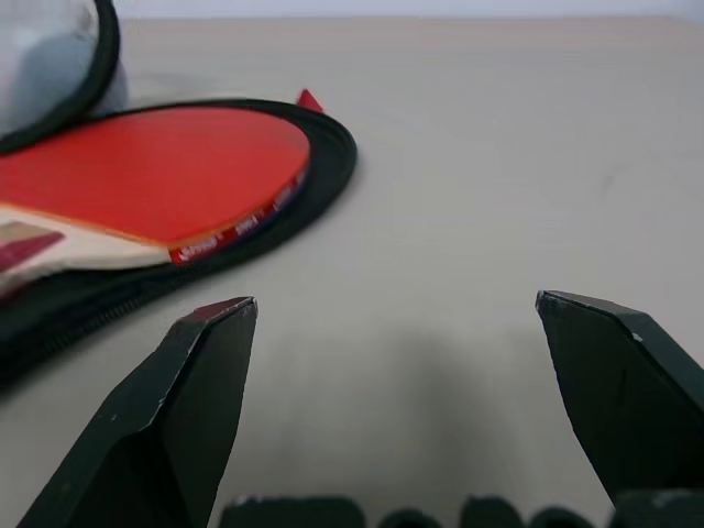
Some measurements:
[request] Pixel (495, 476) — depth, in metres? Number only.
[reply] 0.107
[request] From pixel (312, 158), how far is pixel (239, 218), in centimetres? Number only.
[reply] 7.9
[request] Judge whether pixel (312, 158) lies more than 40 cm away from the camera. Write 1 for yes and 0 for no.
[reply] 0
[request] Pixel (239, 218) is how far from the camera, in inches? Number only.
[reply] 6.7
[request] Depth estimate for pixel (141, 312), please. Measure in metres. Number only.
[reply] 0.158
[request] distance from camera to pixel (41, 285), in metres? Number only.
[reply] 0.151
